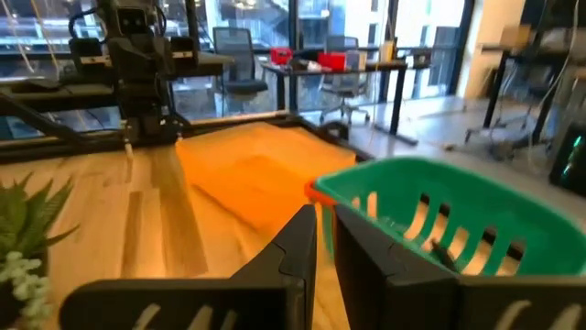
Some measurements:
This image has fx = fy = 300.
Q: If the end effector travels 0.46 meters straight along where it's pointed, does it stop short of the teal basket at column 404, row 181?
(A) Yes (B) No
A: (B) No
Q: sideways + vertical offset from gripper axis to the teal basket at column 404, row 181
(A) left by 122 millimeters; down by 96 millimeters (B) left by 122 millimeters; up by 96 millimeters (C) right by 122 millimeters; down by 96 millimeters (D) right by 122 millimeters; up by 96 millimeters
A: (C) right by 122 millimeters; down by 96 millimeters
